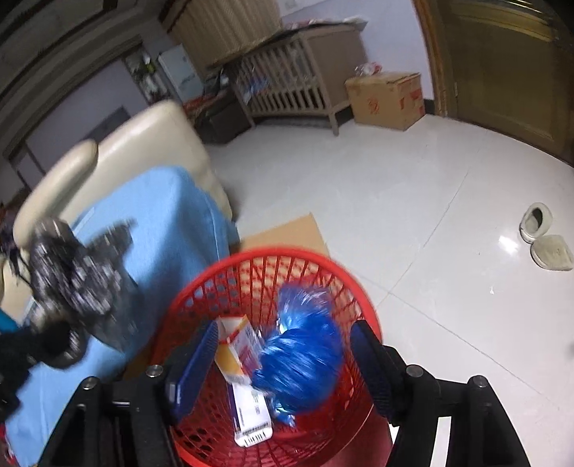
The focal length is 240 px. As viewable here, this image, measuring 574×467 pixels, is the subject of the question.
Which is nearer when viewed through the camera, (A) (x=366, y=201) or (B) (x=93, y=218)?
(B) (x=93, y=218)

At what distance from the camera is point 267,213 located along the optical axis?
1.361 metres

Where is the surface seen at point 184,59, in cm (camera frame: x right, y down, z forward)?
(-178.9, -319.0, 328.7)

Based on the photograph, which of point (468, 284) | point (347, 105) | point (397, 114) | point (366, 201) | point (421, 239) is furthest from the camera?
point (347, 105)

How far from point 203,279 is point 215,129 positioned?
8.267ft

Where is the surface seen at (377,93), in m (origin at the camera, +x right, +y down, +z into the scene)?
(0.643, -1.010, 1.453)

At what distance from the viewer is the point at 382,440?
179mm

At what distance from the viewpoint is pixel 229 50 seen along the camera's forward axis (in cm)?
259.1

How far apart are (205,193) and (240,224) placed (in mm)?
953

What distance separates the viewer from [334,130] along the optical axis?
1.751 meters

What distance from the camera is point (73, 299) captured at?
10.9cm

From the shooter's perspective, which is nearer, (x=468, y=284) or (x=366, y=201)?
(x=468, y=284)

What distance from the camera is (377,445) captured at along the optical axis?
0.178 metres

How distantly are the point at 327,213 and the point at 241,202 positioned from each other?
61.7cm

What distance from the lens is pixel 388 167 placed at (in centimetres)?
128.9

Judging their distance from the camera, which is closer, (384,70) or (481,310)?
(481,310)

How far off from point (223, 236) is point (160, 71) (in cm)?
473.2

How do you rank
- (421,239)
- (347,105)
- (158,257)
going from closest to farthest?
(158,257) → (421,239) → (347,105)

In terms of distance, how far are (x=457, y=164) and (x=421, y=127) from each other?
0.559 metres

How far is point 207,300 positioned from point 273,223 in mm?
1006

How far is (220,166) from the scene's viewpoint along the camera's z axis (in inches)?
83.23

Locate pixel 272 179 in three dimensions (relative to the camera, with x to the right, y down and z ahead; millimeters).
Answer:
(-97, -364, 1613)

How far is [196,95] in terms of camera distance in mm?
3760
